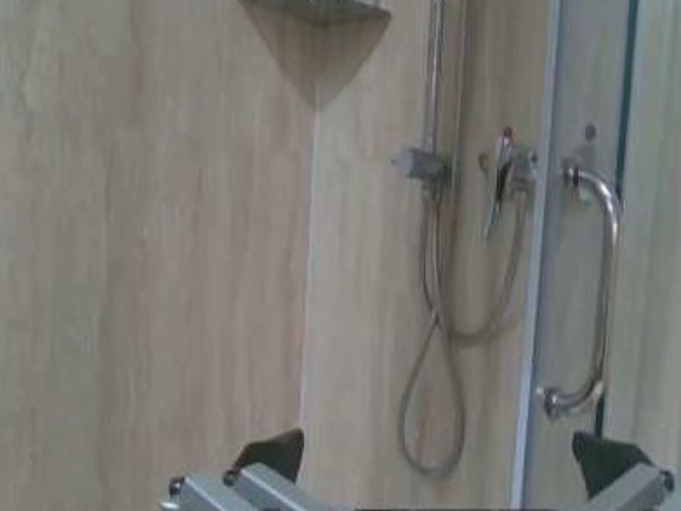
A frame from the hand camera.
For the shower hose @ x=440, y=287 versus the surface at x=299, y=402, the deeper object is the surface at x=299, y=402.
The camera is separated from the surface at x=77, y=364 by 1003 millimetres.
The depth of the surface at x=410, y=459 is 1070 millimetres.
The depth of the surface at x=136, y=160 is 1041 millimetres.
